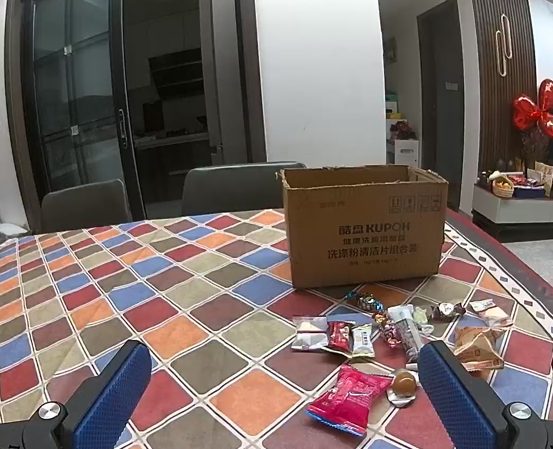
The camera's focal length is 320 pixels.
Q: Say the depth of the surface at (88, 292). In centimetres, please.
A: roughly 49.5 cm
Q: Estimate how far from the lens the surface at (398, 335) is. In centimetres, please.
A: roughly 33.3 cm
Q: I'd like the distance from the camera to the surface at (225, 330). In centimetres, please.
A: roughly 38.8 cm
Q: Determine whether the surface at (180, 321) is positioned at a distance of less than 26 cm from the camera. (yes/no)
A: no
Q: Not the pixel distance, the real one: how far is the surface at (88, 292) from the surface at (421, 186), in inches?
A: roughly 22.1 in
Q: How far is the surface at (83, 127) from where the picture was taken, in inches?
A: roughly 61.6 in
